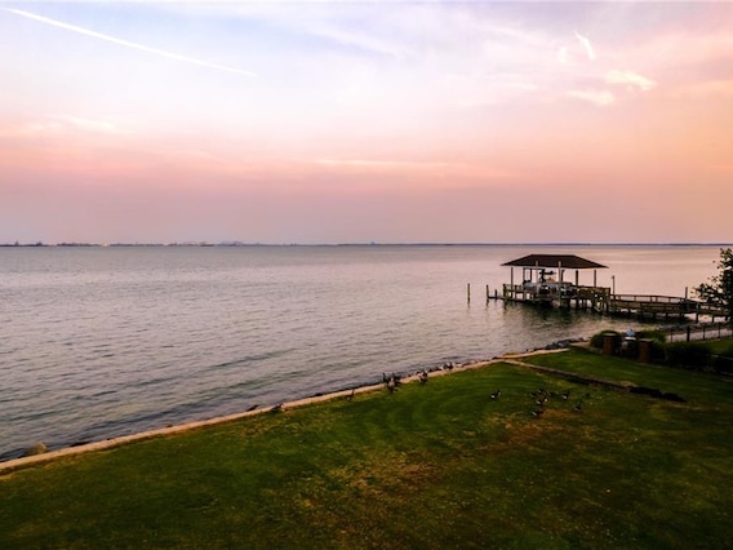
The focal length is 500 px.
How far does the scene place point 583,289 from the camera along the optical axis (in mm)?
67891

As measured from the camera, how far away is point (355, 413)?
61.2 feet

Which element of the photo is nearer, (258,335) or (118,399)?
(118,399)

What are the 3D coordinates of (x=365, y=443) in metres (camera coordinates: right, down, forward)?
(-0.03, 5.28, 15.69)

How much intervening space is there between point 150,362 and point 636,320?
52017 millimetres

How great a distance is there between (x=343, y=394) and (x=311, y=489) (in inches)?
361

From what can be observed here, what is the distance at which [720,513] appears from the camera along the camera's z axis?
11238 mm

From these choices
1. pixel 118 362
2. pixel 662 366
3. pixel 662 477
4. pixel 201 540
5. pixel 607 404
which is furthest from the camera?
pixel 118 362

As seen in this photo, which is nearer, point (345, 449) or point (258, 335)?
point (345, 449)

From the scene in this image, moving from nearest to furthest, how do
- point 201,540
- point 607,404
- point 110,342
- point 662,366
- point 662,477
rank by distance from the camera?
1. point 201,540
2. point 662,477
3. point 607,404
4. point 662,366
5. point 110,342

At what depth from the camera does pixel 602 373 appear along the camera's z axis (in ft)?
76.1

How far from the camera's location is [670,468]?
1354 cm

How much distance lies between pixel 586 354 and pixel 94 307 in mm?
64861

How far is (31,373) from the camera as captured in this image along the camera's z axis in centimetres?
3408

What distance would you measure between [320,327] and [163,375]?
70.3ft

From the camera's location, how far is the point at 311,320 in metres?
57.8

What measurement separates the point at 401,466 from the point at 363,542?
151 inches

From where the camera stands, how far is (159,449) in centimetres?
1527

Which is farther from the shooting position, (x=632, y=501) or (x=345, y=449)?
(x=345, y=449)

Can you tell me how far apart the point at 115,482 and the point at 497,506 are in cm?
967

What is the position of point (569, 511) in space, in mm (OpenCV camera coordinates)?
(4552, 5318, 11357)

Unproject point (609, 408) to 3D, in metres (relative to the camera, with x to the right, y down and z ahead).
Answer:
(8.90, 4.90, 18.59)

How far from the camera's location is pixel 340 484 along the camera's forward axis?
1277 centimetres
